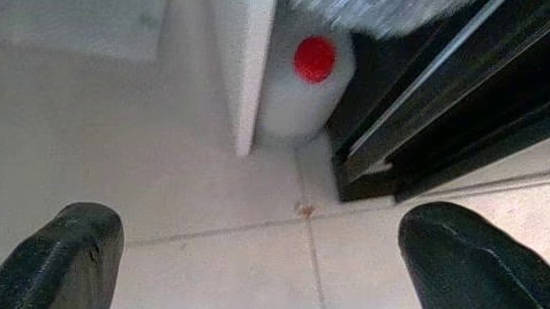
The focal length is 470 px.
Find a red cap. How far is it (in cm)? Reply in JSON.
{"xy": [313, 59], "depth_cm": 47.1}
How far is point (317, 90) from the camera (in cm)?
50.2
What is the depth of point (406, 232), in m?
0.10
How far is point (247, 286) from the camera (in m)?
0.66
